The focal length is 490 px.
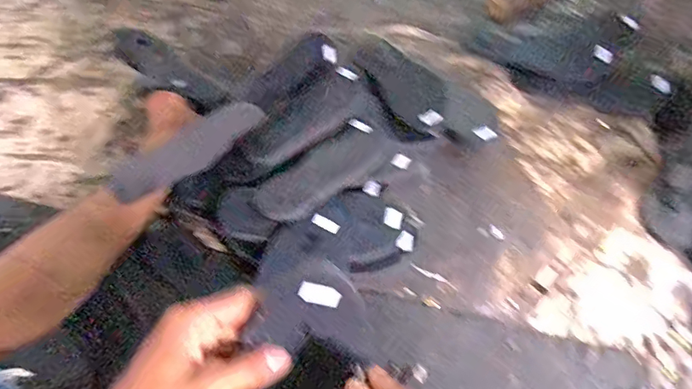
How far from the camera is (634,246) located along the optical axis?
2.165ft

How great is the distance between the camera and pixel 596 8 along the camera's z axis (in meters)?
0.994

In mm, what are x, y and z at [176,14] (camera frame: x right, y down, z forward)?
(-326, -346, 945)

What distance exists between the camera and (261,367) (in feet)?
1.090

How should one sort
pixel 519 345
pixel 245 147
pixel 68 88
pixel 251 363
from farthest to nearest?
pixel 68 88, pixel 245 147, pixel 519 345, pixel 251 363

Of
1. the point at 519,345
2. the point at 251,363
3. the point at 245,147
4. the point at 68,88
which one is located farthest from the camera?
the point at 68,88

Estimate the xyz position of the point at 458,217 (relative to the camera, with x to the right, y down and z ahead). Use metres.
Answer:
(0.158, 0.032, 0.695)

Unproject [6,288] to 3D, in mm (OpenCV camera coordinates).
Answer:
(-381, 106, 536)

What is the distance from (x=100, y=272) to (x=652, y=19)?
1068 millimetres

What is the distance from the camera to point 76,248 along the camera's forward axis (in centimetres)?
59.8

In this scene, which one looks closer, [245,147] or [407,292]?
[407,292]

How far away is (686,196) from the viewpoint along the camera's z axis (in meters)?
0.675

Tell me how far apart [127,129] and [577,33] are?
2.716 feet

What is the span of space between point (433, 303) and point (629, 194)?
33.3 cm

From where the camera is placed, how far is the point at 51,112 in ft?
2.654

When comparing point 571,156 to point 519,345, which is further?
point 571,156

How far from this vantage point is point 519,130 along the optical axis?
78.5cm

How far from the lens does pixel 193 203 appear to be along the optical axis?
67.2 centimetres

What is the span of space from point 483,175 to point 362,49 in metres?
0.314

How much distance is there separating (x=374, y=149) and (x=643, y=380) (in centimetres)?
43.2

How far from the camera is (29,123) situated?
0.803m

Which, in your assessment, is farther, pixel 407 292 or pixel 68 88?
pixel 68 88

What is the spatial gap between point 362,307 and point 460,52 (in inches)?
20.32
